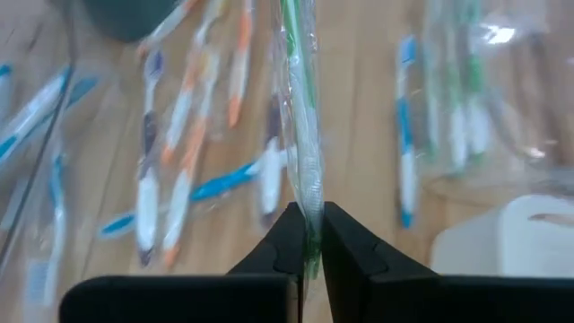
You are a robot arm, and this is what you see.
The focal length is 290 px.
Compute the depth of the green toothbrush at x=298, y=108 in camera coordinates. 11.3 centimeters
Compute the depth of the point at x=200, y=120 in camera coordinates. 25.0 centimeters
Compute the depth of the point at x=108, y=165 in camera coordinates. 23.0 centimeters
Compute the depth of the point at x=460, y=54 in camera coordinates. 29.5 centimeters
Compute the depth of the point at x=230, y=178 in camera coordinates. 23.4 centimeters
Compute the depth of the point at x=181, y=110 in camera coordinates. 25.1 centimeters
